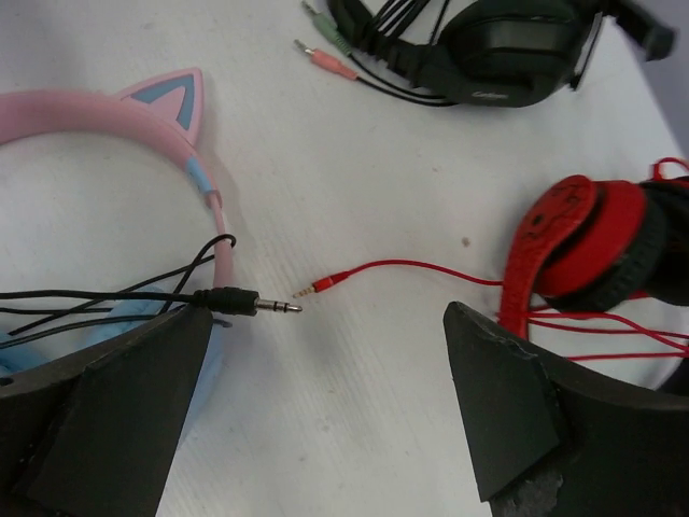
Given point x=95, y=476 and point x=271, y=299, return the one farther from the camera. Return JSON. -> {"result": "point x=271, y=299"}
From the camera, how far is the headband at pixel x=65, y=114 in mm? Return JSON. -> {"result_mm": 239}
Find the depth of point x=563, y=35. Report lengths in mm. Return JSON. -> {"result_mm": 243}
Point x=37, y=95 is it farther from camera than point x=616, y=325? Return JSON. -> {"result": false}
What's the z-distance of point x=437, y=85 from the camera in mm? Return JSON. -> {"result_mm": 273}
Estimate the real-world distance between point x=86, y=271 and the headband at pixel x=65, y=114. Report lengths in mm. Return JSON. -> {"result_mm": 91}
